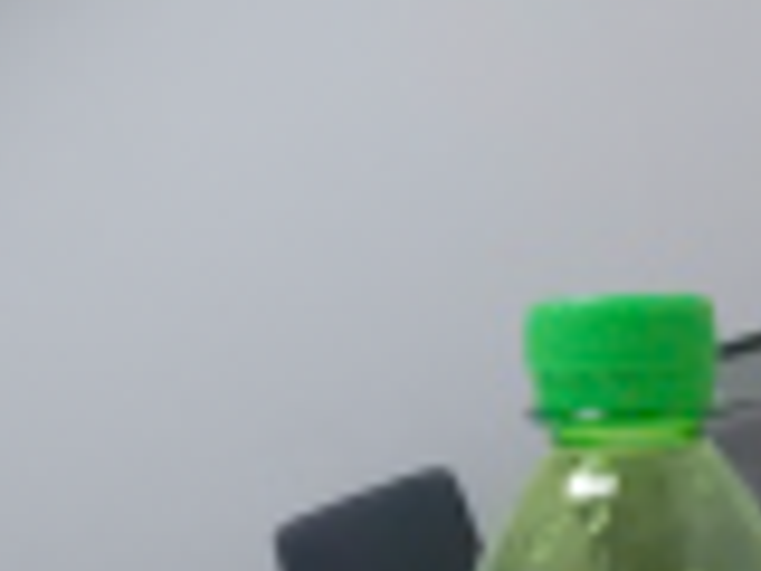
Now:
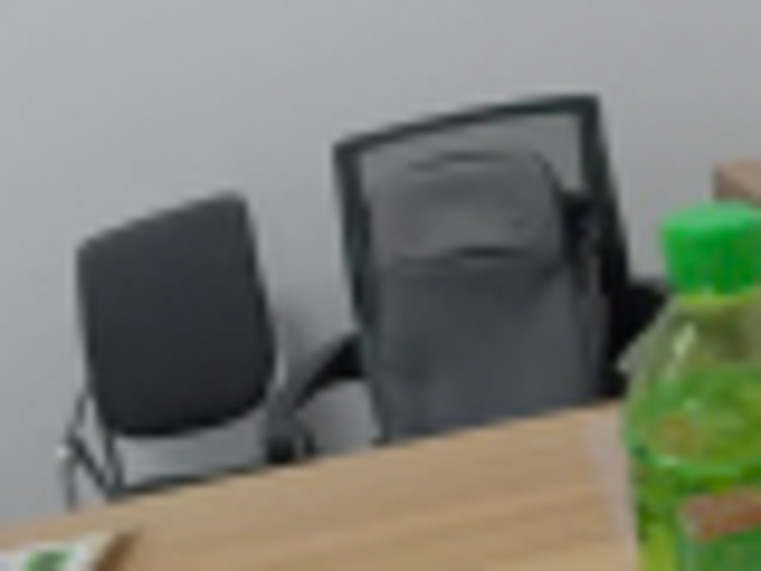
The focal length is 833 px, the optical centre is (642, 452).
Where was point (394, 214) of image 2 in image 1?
hidden
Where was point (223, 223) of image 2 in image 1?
[434, 499]
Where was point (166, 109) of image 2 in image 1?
[343, 378]
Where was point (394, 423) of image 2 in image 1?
out of view
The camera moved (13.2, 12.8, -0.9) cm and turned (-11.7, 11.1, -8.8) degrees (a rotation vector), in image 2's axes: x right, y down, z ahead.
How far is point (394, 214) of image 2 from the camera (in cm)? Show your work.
Same point in image 1: hidden, so can't triangulate
Depth by eye ≈ 105.1 cm
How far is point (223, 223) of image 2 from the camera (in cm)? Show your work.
Same point in image 1: (434, 499)
Lens distortion: too large to triangulate
Depth by eye ≈ 123.8 cm
